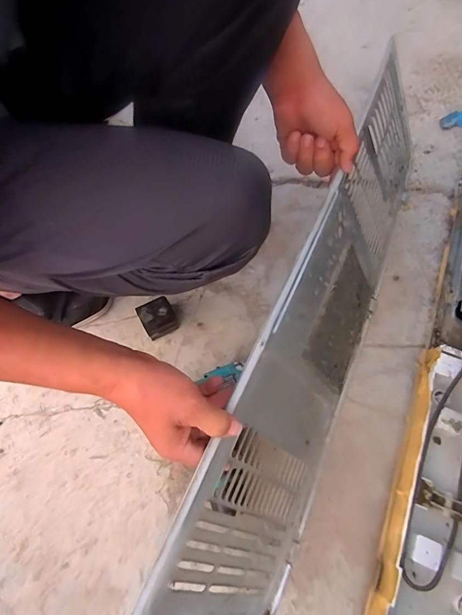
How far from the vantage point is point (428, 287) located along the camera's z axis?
64.4 centimetres

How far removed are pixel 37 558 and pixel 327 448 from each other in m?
0.430

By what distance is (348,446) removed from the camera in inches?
20.70

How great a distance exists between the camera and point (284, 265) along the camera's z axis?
667 millimetres

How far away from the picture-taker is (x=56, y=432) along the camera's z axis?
21.80 inches

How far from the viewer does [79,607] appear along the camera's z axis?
1.499 feet

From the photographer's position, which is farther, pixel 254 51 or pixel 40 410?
pixel 40 410

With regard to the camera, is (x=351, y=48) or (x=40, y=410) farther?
(x=351, y=48)

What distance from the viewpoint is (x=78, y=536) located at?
0.493 m

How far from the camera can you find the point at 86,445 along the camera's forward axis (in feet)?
1.783

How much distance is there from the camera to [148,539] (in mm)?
490

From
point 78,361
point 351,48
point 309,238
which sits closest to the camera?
point 78,361

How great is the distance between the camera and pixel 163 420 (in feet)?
1.038

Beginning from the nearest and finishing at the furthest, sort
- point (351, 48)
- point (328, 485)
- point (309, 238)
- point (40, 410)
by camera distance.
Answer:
1. point (309, 238)
2. point (328, 485)
3. point (40, 410)
4. point (351, 48)

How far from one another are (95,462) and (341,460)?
0.366 m

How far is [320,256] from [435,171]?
0.471 metres

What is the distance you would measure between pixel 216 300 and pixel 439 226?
0.450 metres

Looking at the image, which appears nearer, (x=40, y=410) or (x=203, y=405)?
(x=203, y=405)

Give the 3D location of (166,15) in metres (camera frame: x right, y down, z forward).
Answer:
(-0.056, -0.255, 0.321)

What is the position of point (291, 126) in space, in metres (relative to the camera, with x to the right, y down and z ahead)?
(0.077, -0.230, 0.464)

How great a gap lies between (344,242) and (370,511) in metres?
0.381

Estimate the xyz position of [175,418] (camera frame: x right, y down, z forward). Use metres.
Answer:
(-0.049, 0.099, 0.318)

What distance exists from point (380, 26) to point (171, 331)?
101.6 centimetres
